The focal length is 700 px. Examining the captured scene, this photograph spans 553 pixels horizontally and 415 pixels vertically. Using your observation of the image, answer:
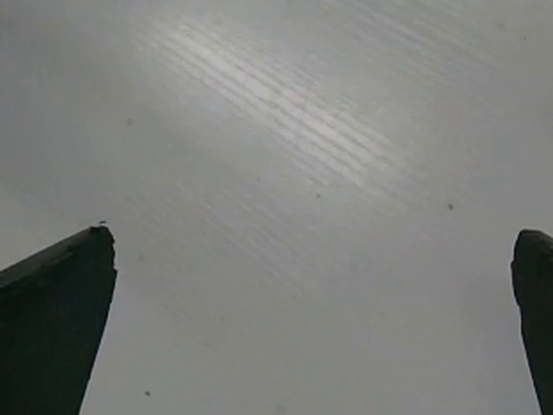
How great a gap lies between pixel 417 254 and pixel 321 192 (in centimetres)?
4.9

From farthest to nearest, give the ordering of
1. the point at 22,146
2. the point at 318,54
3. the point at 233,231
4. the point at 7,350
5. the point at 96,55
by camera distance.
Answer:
the point at 22,146, the point at 96,55, the point at 233,231, the point at 318,54, the point at 7,350

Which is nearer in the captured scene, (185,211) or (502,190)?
(502,190)

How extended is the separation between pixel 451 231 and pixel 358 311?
5.6 centimetres

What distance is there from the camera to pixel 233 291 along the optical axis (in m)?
0.33

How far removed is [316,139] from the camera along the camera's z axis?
11.68 inches

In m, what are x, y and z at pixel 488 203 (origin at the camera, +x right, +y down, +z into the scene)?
(0.082, -0.002, 0.265)

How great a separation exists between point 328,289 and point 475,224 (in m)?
0.07

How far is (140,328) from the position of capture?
0.37 meters

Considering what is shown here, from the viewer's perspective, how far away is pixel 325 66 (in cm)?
28.8

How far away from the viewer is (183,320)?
1.154 feet

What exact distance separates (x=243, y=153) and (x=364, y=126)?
0.198ft

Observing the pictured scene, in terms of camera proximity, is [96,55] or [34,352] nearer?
[34,352]

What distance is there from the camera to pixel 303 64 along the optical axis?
0.29 meters

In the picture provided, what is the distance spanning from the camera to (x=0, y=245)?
407 millimetres

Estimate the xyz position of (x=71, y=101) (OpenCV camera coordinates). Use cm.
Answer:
(-10.4, -5.4, 36.2)

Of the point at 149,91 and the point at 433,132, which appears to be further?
the point at 149,91

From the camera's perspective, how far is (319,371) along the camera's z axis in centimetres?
31.8

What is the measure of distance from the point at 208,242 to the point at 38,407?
21.7cm

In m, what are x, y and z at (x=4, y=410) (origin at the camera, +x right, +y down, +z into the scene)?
(-0.040, 0.030, 0.108)

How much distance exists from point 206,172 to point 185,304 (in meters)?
0.07

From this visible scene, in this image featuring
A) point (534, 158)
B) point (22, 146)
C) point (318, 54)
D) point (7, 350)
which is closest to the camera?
point (7, 350)

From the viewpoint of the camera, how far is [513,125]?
0.836 feet
